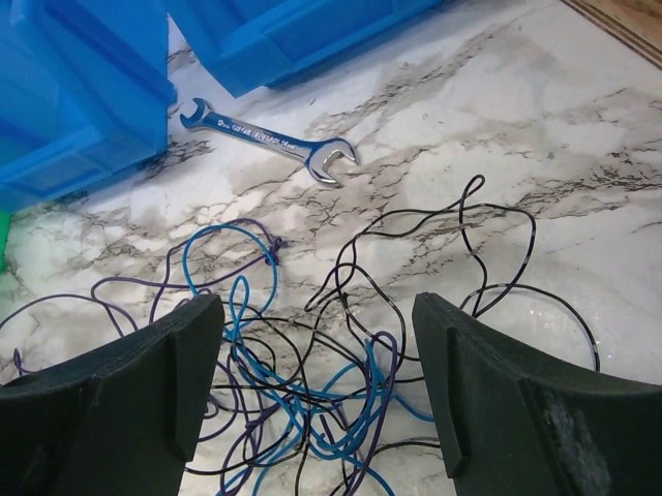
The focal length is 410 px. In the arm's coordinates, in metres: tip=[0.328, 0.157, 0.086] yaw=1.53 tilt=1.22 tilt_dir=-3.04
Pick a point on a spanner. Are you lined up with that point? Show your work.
Spanner: pixel (318, 155)
Where the gripper would land, going straight down: (374, 327)
Gap right in the picture ≈ -0.028 m
Gap up in the picture ≈ 0.104 m
Picture right, in the arm's axes = (cos(yaw), sin(yaw)) = (cos(1.53), sin(1.53)) = (0.041, 0.999)
Picture up, in the arm's axes = (-sin(yaw), cos(yaw)) = (-0.999, 0.041)
Move = gap right × picture right + gap up × picture up = -0.028 × (0.041, 0.999) + 0.104 × (-0.999, 0.041) = (-0.105, -0.024) m
Target = tip + move = (0.328, 0.157) + (-0.105, -0.024) = (0.223, 0.133) m
Length of the move = √((-0.105)² + (-0.024)²) = 0.108 m
Lined up (within 0.02 m)? 0.108 ≥ 0.02, so no
